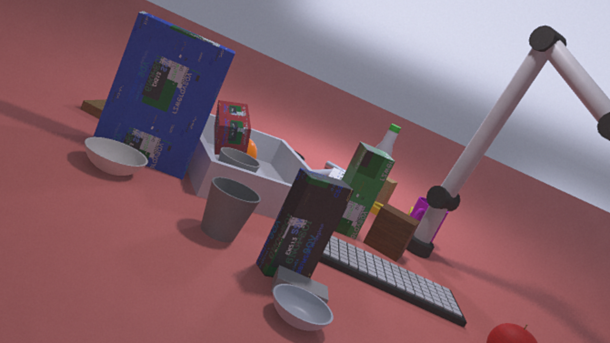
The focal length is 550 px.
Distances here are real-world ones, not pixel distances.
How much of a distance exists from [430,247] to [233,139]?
0.529 meters

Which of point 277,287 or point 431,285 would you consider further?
point 431,285

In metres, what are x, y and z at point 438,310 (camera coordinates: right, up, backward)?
(0.240, -0.251, -1.008)

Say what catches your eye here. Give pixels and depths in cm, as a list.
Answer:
- box (365, 186): 117.7 cm
- block (391, 232): 119.1 cm

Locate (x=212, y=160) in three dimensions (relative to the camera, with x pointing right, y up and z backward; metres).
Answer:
(-0.174, 0.021, -1.016)

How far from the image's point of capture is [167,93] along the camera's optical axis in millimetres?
1019

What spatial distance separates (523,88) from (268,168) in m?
0.634

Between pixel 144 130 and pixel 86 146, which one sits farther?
pixel 144 130

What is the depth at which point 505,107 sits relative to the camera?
1209 millimetres

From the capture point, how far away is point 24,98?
110.3 cm

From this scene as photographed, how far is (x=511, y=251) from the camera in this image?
182.1 cm

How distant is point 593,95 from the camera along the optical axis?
1086 mm

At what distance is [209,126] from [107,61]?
26.05 inches

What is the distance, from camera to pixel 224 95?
219.2cm

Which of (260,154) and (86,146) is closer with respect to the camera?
(86,146)

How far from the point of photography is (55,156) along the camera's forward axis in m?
0.908

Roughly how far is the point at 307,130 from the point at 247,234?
53.70 inches

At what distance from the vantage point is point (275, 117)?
2.246 meters
